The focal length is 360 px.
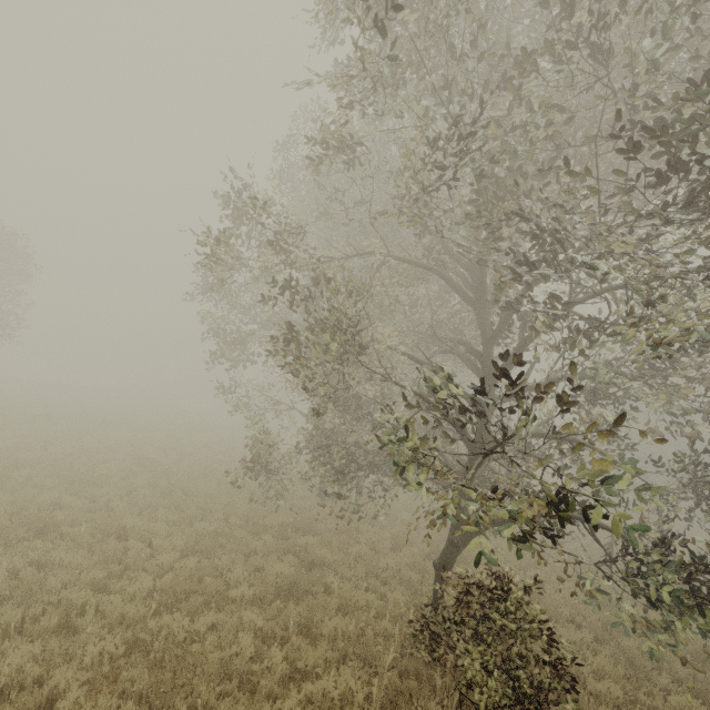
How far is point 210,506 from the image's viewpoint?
12.7m

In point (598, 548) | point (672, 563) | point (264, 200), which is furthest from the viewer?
point (598, 548)

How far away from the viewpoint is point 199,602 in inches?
271

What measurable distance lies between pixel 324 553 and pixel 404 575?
2.36 meters

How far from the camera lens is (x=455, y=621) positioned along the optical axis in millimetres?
5652

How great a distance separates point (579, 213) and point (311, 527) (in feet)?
38.2

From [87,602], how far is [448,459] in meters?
8.35

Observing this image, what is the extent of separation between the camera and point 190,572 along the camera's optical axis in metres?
8.14

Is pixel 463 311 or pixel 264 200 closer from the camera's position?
pixel 264 200

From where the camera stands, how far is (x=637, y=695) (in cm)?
686

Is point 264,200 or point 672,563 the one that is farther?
point 264,200

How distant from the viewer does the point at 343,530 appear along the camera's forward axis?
12445 mm

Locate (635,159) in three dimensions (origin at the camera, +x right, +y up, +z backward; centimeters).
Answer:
(312, 218, -396)

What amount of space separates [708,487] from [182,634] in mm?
11123

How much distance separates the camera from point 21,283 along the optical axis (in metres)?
22.4

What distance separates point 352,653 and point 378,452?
5.57m

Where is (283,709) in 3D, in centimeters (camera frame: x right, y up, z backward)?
(-100, -496, -497)

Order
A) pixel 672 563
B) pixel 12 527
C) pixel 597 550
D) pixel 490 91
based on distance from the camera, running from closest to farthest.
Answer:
pixel 490 91 → pixel 672 563 → pixel 12 527 → pixel 597 550

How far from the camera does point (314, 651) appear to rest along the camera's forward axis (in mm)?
6008

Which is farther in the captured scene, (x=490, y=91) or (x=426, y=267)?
(x=426, y=267)

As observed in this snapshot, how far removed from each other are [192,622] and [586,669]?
25.5 ft
